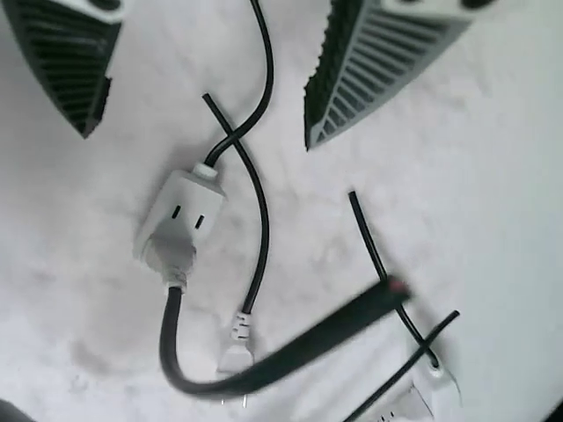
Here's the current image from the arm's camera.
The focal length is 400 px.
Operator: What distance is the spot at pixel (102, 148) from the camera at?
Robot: 17.6 cm
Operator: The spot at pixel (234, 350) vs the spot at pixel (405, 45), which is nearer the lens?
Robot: the spot at pixel (405, 45)
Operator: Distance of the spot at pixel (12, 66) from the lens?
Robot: 16.1 cm
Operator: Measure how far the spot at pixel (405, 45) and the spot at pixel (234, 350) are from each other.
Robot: 17.1 cm
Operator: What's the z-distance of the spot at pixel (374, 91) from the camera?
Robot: 10.2 cm
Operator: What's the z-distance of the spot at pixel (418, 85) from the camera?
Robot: 21.6 cm
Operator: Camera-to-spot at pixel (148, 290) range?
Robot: 19.2 cm
